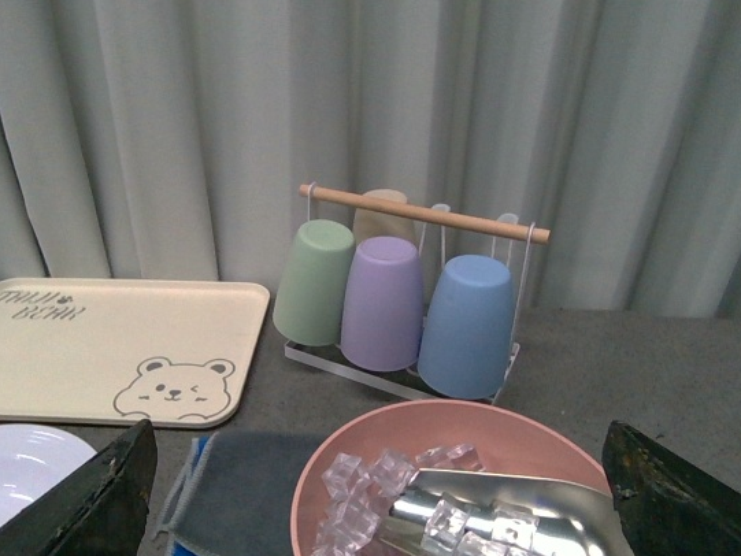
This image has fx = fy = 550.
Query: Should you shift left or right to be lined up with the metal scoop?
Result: Right.
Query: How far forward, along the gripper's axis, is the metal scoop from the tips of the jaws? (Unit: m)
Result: 0.134 m.
